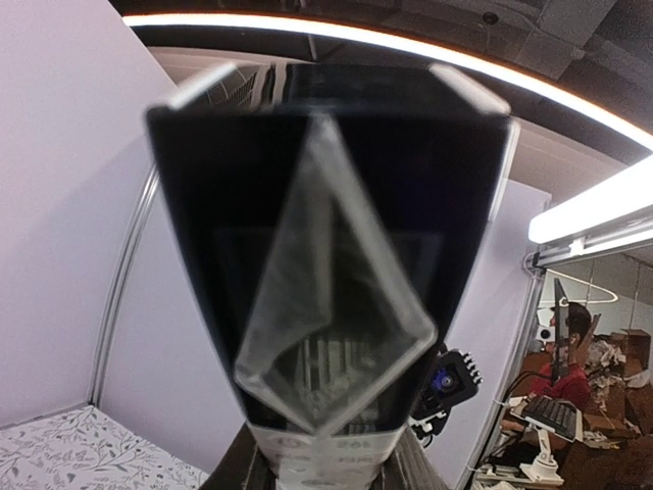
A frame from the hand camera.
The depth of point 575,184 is 218 cm.
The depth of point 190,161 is 4 cm.
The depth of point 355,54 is 242 cm.
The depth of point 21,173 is 47 cm.
